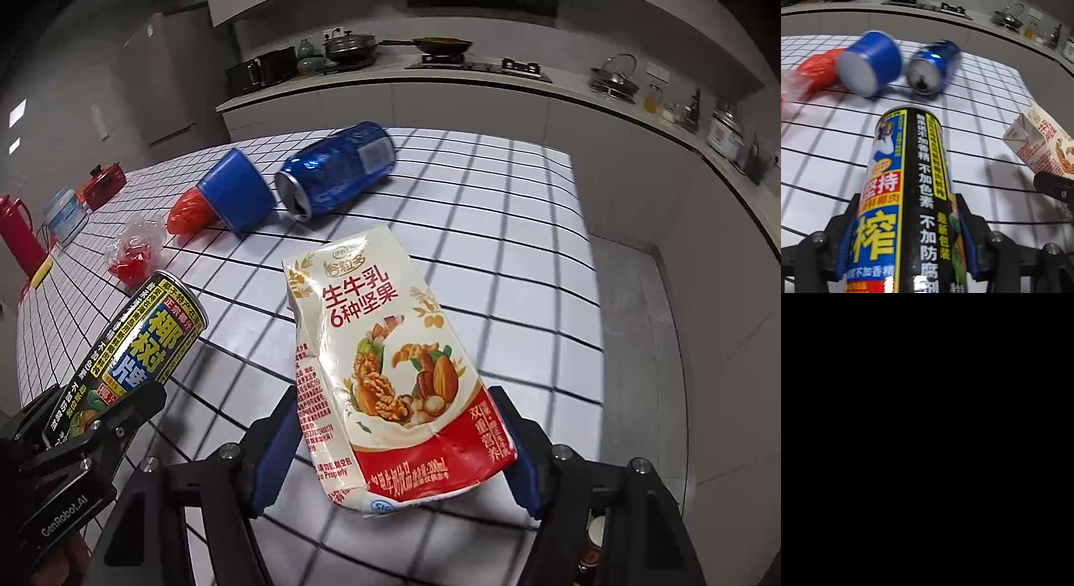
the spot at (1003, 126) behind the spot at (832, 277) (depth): 219 millimeters
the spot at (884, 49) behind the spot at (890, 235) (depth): 143 millimeters
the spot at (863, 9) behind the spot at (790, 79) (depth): 1059 millimeters
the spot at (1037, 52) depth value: 1413 millimeters
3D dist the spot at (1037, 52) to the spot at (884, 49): 1711 millimeters
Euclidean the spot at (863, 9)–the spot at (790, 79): 1487 millimeters
